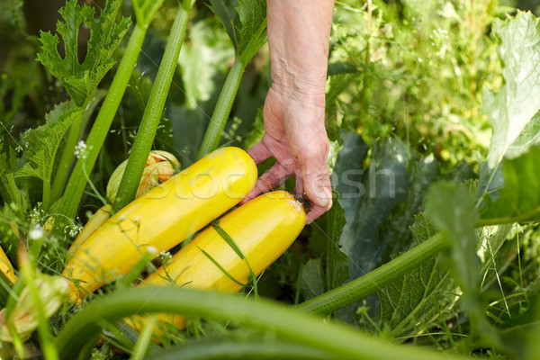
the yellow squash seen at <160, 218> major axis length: 9 inches
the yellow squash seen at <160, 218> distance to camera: 30 inches
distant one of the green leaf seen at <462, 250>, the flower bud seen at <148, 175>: the flower bud
